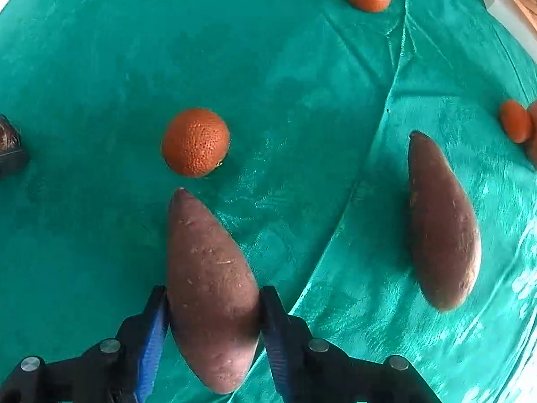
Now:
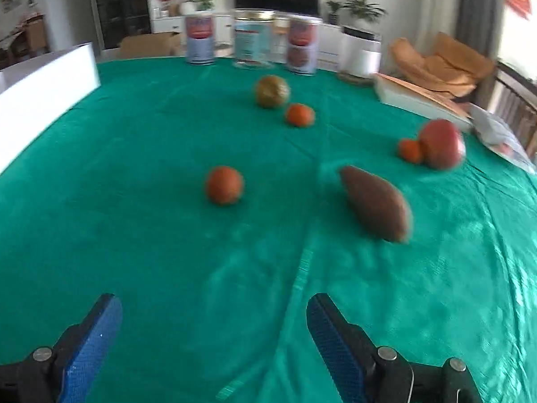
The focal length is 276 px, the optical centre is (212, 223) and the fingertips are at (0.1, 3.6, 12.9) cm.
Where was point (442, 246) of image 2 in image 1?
[487, 301]
